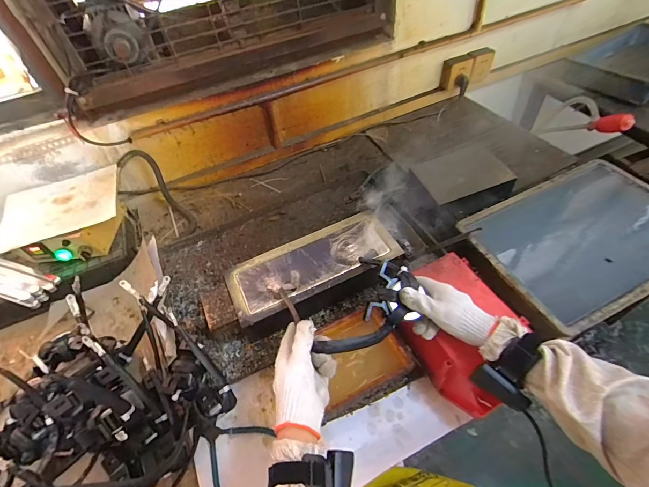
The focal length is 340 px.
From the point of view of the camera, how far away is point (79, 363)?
668 mm

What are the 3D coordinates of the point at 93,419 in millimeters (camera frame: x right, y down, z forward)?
(-340, 260, 495)

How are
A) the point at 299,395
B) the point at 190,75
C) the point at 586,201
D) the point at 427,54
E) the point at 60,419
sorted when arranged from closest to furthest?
the point at 299,395 → the point at 60,419 → the point at 190,75 → the point at 586,201 → the point at 427,54

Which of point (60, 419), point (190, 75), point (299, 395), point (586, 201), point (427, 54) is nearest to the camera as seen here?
point (299, 395)

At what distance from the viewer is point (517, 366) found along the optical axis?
436 millimetres

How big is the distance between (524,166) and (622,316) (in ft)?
3.761

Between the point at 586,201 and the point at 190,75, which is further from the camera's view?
the point at 586,201

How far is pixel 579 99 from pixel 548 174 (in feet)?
1.628

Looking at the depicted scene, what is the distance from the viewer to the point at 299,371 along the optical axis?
419 mm

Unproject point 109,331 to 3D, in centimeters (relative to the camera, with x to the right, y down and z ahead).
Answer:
(-47.5, 19.5, 74.2)

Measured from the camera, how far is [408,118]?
1209 mm

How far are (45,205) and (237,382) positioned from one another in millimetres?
651

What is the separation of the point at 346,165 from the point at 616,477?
2.916 ft

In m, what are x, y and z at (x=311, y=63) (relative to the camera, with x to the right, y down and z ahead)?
(-0.037, -0.509, 0.947)

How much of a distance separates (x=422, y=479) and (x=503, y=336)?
0.307 m

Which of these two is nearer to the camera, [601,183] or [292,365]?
[292,365]

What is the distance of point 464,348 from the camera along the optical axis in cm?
49.5

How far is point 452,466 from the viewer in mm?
1255

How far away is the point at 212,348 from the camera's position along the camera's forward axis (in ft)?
2.221

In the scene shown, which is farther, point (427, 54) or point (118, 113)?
point (427, 54)

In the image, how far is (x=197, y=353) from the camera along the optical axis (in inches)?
21.95

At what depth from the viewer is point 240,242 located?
0.850m

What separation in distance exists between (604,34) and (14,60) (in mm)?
2045
